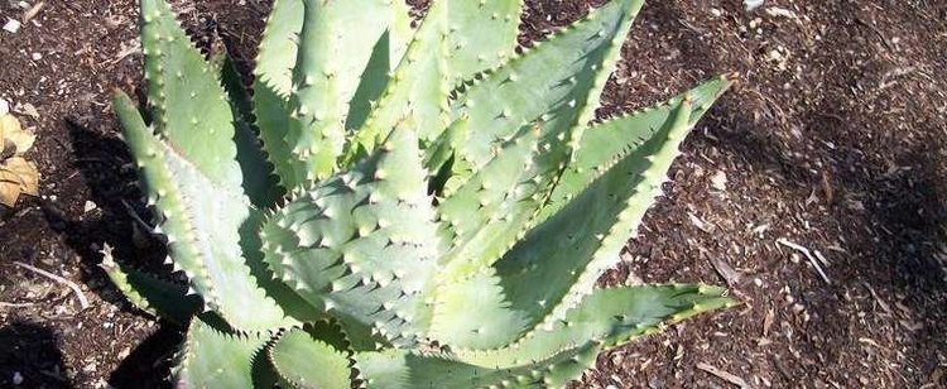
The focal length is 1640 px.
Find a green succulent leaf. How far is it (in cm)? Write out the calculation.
Location: (200, 226)
Edge pixels: (119, 92), (263, 327)
Size in the image = √((263 - 119)² + (327 - 92)²) = 276 px
True size ≈ 19.6 cm
Depth = focal length × true size / size in the image = 1640 × 19.6 / 276 = 116.5 cm
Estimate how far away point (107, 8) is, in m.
1.71
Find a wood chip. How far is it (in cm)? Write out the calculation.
Location: (58, 281)
Edge pixels: (14, 262), (87, 299)
Size in the image = √((87 - 14)² + (299 - 262)²) = 82 px
True size ≈ 7.3 cm
Depth = focal length × true size / size in the image = 1640 × 7.3 / 82 = 146.0 cm
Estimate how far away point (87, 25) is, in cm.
168.2
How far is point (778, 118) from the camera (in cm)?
183.9
